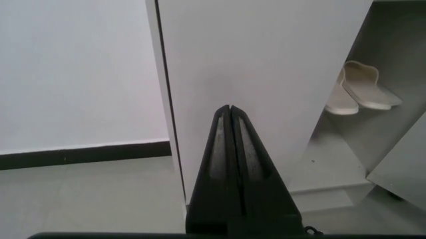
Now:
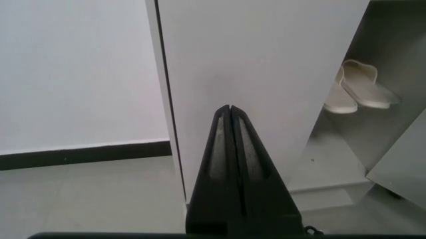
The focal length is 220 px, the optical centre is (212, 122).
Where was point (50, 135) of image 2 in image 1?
[50, 135]
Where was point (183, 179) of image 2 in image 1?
[183, 179]
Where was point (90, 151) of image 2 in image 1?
[89, 150]
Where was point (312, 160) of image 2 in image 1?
[312, 161]
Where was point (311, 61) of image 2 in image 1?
[313, 62]
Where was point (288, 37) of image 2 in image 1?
[290, 38]
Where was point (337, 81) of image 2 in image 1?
[339, 83]
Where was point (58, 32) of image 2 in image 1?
[58, 32]
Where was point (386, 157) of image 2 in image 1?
[387, 159]
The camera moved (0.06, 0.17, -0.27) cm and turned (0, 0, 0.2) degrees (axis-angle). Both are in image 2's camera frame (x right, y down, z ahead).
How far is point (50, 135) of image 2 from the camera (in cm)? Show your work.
In image 1: (50, 135)
Lens distortion: small
Without the rotation = (50, 135) rotated by (0, 0, -0.2) degrees = (50, 136)
Shift in y = 136 - 135 = 1 px, too small to triangulate
Estimated depth ≈ 66.5 cm
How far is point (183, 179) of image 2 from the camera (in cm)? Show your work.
In image 1: (183, 179)
Lens distortion: small
Without the rotation = (183, 179) rotated by (0, 0, -0.2) degrees = (183, 179)
Shift in x = 183 - 183 = 0 px, too small to triangulate
Estimated depth ≈ 39.6 cm
